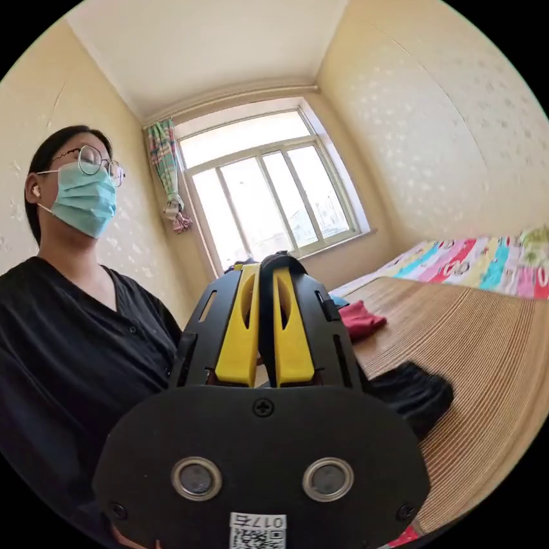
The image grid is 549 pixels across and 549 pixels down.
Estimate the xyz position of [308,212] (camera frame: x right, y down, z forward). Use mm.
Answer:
(386, -686, 1939)

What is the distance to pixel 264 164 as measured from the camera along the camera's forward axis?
6.021 feet

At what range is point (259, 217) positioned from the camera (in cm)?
187.9

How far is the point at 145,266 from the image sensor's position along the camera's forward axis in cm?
104.1

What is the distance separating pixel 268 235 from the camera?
1.91 meters

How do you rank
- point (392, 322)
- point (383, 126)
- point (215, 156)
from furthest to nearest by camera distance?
point (215, 156)
point (383, 126)
point (392, 322)

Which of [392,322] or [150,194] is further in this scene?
[150,194]

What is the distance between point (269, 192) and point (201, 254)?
99.1 centimetres

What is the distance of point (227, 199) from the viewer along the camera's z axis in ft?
5.91

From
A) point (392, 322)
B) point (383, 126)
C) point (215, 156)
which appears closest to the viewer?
point (392, 322)

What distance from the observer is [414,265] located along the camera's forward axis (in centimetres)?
110.0

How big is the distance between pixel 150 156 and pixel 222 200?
98.8cm

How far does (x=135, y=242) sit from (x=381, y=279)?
1.71 meters

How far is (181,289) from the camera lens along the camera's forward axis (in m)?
1.53

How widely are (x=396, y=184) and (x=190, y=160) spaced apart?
229.2cm

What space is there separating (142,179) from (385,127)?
2.34 metres

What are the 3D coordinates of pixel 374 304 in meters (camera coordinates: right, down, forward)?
(0.538, 0.162, 0.884)

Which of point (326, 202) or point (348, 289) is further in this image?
point (326, 202)

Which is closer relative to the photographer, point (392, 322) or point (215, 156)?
point (392, 322)

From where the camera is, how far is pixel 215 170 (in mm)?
1765

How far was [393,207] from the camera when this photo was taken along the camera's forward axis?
5.411 ft

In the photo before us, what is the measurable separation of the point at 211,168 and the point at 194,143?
19.16 inches

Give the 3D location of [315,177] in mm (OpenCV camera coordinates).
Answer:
(498, -1131, 1935)
